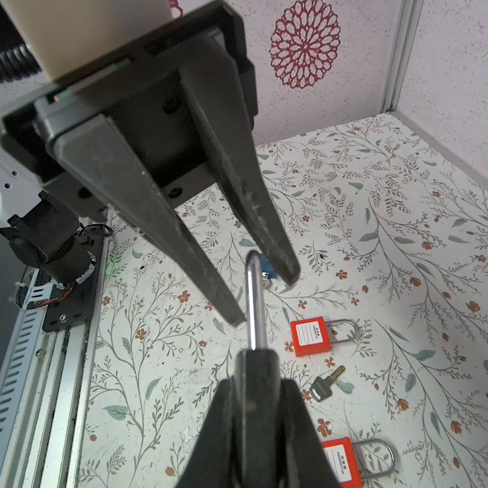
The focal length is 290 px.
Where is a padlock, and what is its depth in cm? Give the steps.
Location: (311, 338)
Edges: (293, 339), (359, 328)
Size in pixels = √((359 − 293)² + (339 − 328)²) = 67 px
Actual size ≈ 9.3 cm
Depth = focal length × actual size / size in pixels = 290 × 9.3 / 67 = 40.3 cm
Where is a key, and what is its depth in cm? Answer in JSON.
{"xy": [319, 390], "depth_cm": 34.6}
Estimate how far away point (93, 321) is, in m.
0.440
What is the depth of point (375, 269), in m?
0.446
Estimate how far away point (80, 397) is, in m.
0.370
